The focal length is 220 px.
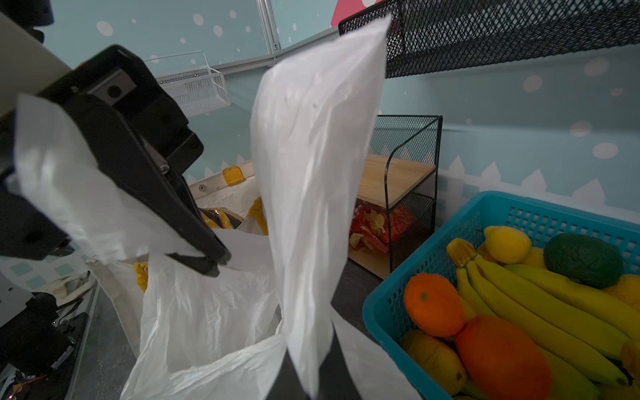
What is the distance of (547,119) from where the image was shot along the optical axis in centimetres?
32.9

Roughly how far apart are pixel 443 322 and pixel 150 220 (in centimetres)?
30.1

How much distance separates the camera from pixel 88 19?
0.552m

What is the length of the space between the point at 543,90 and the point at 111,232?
0.489 metres

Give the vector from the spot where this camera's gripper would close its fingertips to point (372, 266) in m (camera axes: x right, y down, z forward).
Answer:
(0.117, 0.090, 0.354)

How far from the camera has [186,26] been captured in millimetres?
660

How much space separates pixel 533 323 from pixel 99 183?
41.5 centimetres

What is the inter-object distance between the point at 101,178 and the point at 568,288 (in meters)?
0.469

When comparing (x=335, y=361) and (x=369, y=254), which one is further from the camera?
(x=369, y=254)

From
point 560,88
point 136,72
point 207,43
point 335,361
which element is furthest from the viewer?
point 207,43

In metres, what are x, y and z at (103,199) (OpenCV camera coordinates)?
(-0.068, 0.003, 0.072)

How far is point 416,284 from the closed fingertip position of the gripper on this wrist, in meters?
0.239

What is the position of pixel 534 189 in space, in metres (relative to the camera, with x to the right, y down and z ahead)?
(0.365, -0.003, 0.371)

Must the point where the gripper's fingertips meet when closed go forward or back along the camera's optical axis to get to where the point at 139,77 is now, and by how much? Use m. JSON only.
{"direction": "forward", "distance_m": 0.022}

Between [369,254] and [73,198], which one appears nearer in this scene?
[73,198]

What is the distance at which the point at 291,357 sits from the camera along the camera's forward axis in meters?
0.064

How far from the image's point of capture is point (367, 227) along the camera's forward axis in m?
0.440

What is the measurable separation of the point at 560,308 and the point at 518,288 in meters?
0.042

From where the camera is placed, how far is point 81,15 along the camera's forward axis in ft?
1.787

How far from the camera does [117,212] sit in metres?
0.075

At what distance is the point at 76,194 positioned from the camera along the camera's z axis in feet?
0.218

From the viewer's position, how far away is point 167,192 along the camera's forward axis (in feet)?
0.292

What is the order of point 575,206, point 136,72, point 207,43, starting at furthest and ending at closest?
point 207,43 → point 575,206 → point 136,72

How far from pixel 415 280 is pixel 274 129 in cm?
29.6

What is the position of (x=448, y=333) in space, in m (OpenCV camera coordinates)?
(0.154, 0.153, 0.258)

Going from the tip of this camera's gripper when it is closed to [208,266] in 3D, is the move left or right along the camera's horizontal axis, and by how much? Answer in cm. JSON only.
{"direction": "left", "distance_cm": 4.8}

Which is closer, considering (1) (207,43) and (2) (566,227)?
(2) (566,227)
